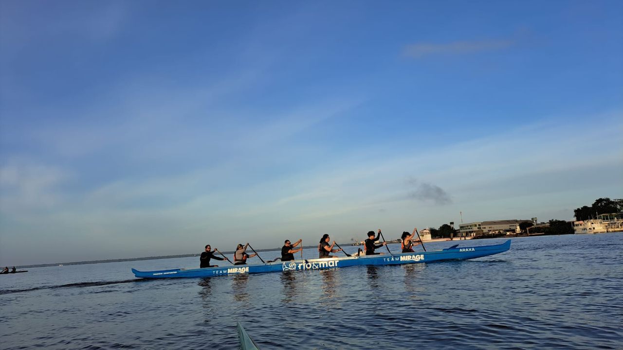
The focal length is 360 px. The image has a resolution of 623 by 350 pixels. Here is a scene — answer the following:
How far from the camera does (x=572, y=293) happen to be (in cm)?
1170

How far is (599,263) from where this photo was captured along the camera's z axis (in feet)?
65.2

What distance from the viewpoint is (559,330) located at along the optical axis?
7.59 m

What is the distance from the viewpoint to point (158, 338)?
9.38 metres

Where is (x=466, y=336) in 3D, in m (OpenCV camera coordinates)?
(3.21, 3.35, 7.55)

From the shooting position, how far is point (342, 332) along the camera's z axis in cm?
849

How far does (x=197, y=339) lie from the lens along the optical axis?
8.88 meters

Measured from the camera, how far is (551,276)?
51.9 feet

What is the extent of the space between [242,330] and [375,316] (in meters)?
5.45

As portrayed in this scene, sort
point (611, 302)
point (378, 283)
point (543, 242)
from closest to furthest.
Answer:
point (611, 302)
point (378, 283)
point (543, 242)

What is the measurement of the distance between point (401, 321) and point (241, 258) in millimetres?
18097

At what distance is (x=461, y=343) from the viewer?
709 centimetres

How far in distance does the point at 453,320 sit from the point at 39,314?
16.2 meters

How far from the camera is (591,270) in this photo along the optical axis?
56.9 ft

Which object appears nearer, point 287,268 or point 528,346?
point 528,346

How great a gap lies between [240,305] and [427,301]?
21.7 ft

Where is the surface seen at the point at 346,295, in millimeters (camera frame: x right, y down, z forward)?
(1330, 4558, 13719)

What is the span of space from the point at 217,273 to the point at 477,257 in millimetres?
17770

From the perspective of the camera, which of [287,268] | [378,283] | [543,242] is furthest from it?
[543,242]

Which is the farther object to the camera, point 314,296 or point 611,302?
point 314,296

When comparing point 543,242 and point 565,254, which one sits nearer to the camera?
point 565,254

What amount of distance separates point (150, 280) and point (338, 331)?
73.1ft

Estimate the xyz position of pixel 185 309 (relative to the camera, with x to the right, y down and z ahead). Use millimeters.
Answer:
(-4609, 4948, 13336)
